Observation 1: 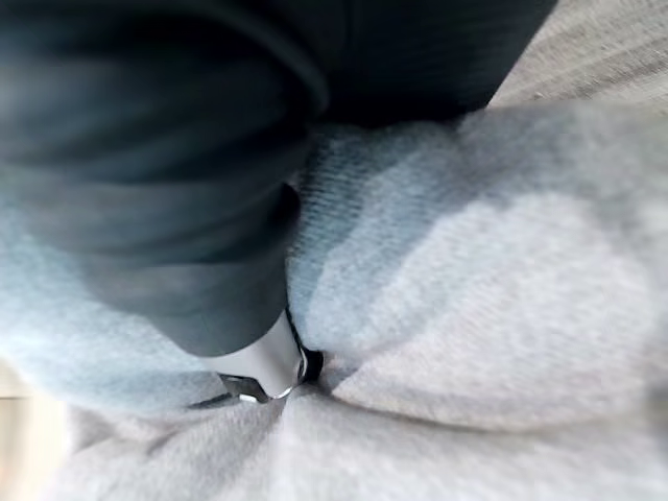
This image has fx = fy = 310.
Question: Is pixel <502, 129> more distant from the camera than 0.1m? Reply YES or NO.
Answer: NO

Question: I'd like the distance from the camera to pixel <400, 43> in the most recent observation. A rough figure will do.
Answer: about 0.06m

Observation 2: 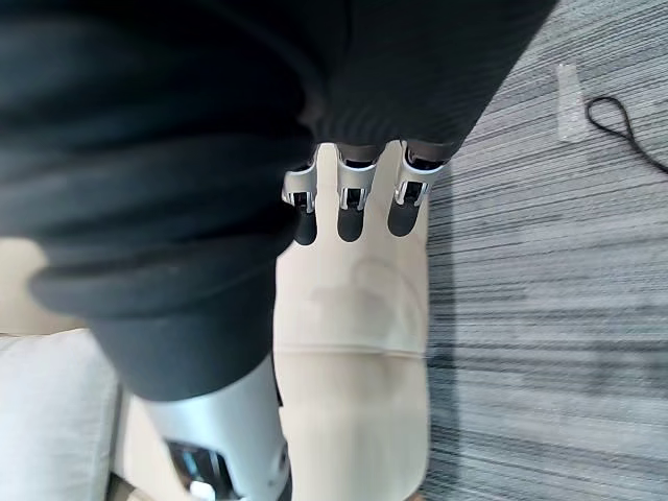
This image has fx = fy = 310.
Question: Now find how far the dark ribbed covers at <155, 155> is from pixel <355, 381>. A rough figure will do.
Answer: about 0.34m

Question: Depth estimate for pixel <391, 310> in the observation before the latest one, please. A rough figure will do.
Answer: about 0.06m

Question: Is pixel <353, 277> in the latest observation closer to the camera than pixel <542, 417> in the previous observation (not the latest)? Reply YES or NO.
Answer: NO

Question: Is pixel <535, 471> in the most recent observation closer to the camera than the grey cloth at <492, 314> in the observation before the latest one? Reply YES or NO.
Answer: NO

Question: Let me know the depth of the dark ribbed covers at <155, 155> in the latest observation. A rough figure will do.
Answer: about 0.04m

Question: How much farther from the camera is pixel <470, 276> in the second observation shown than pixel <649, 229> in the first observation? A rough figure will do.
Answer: 0.52m

